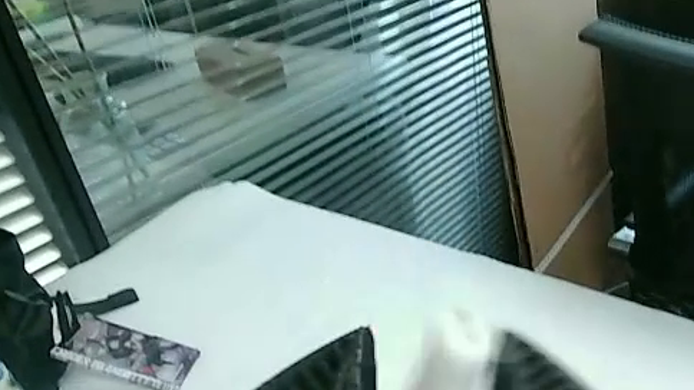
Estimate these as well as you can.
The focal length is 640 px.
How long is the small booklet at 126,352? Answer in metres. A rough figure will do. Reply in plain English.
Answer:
I'd guess 0.10 metres.
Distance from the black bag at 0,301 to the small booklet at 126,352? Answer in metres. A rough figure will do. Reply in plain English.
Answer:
About 0.10 metres apart.
